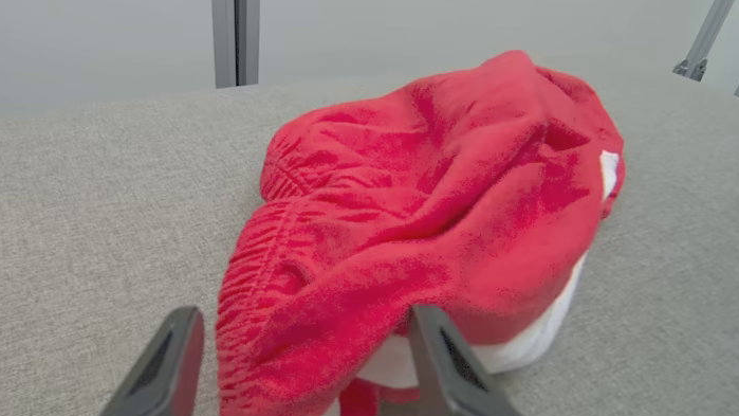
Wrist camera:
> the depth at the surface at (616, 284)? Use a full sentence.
Measured from the camera, the surface at (616, 284) is 251 mm away.
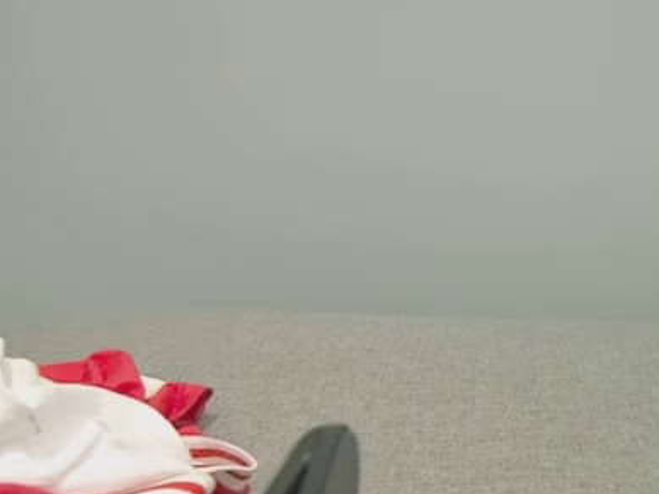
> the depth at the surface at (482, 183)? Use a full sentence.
Measured from the camera, the surface at (482, 183) is 692 mm away.
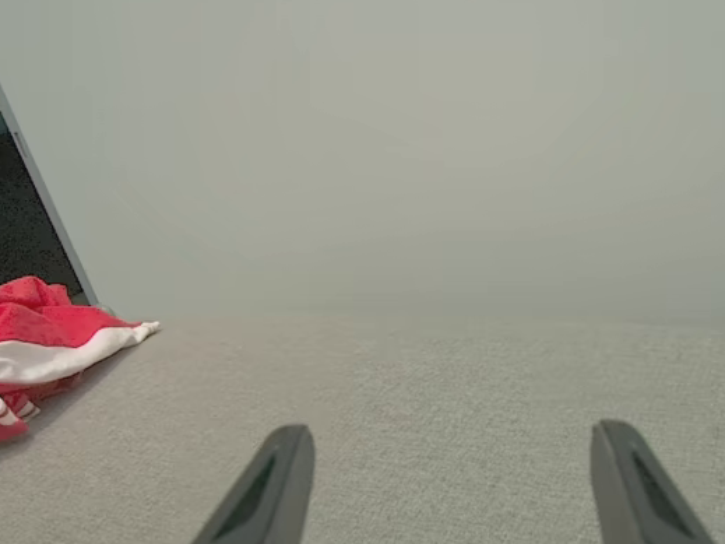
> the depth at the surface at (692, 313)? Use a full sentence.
Measured from the camera, the surface at (692, 313) is 632 mm away.
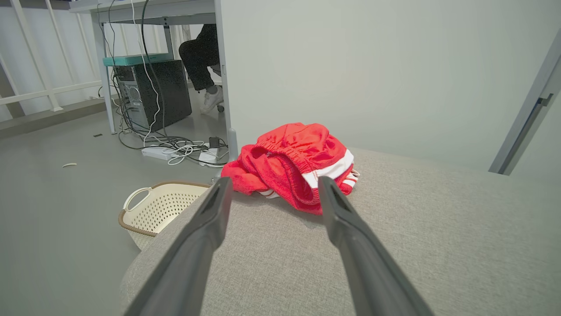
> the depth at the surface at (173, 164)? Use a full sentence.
Measured from the camera, the surface at (173, 164) is 1211 mm away.
